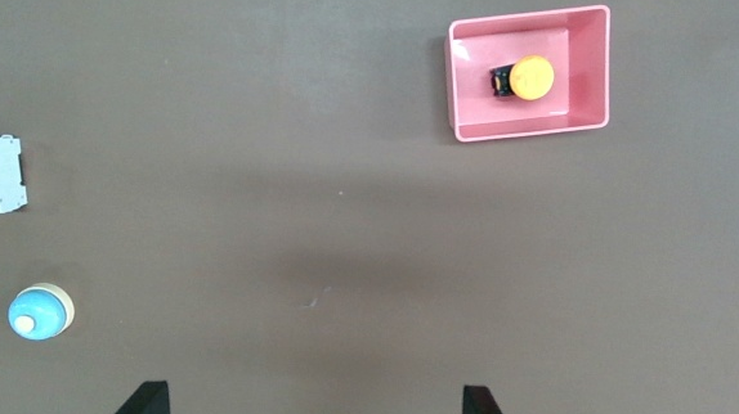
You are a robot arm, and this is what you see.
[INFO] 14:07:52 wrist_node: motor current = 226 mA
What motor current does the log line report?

The log line reports a motor current of 226 mA.

How much should the claw move across and up or down to aim at the point located at (532, 76)? Give it in m. Reply in plain English.

Adjust 0.174m right and 0.152m up.

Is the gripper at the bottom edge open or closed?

Open

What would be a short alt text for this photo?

Overhead view of a few objects on a grey surface

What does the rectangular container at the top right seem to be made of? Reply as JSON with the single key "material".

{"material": "plastic"}

Still short of the point located at (532, 76) after the jaws advance 0.6m straight ahead? (yes/no)

No.

